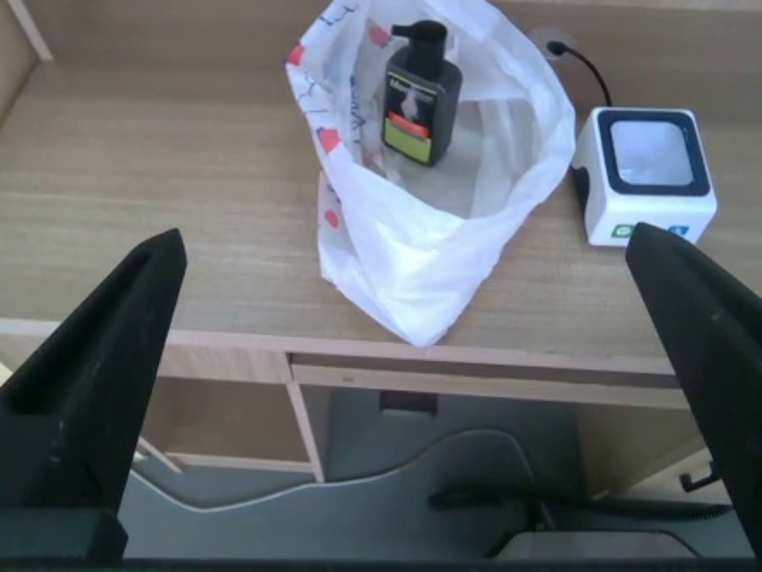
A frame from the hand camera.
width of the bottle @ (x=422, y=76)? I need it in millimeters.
Looks like 63 millimeters.
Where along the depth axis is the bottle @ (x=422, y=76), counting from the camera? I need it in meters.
Around 0.477 meters.
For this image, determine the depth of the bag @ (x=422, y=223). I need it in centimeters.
Roughly 37.4 centimeters from the viewpoint.
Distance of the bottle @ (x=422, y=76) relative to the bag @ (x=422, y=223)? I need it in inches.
About 6.6 inches, straight-line.
